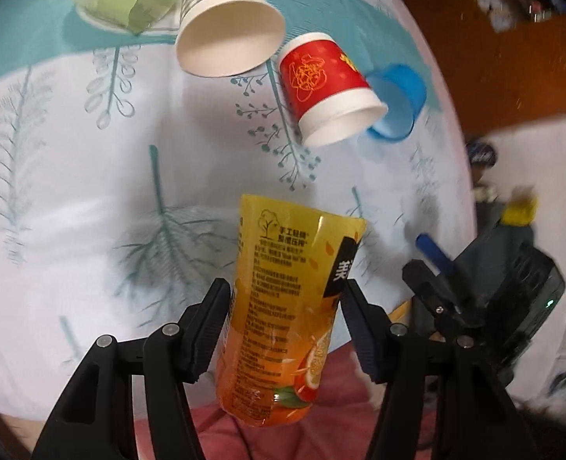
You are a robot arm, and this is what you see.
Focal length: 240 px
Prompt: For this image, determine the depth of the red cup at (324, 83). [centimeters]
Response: The camera is 16.3 centimeters from the red cup at (324, 83).

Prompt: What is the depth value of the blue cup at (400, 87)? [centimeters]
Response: About 20.6 centimeters.

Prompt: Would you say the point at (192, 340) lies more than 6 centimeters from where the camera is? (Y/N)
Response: Y

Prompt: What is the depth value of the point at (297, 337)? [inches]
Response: The depth is 4.1 inches.

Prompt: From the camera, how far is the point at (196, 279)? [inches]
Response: Roughly 6.6 inches from the viewpoint.

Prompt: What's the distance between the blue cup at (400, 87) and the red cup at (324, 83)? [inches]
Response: Roughly 4.4 inches in a straight line.

